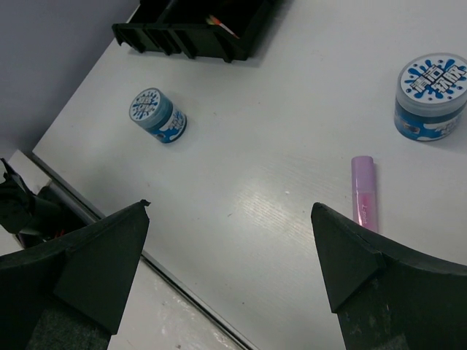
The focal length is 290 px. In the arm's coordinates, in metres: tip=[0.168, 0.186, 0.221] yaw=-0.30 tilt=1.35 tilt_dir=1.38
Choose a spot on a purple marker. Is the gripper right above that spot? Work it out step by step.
Purple marker: pixel (363, 190)
Going straight down, the gripper lands at: (314, 264)
Offset right in the image ~ 0.065 m
Offset up in the image ~ 0.072 m
Image right, in the arm's axes = (cos(yaw), sin(yaw)) = (cos(-0.30), sin(-0.30)) = (0.955, -0.296)
Image up, in the arm's axes = (-sin(yaw), cos(yaw)) = (0.296, 0.955)
Move = offset right * image right + offset up * image up = 0.065 * (0.955, -0.296) + 0.072 * (0.296, 0.955) = (0.083, 0.050) m
Goal = tip + move = (0.168, 0.186) + (0.083, 0.050) = (0.251, 0.236) m
Length of the move = sqrt(0.083**2 + 0.050**2) = 0.097 m
Lined up (within 0.02 m)? 0.097 >= 0.02, so no
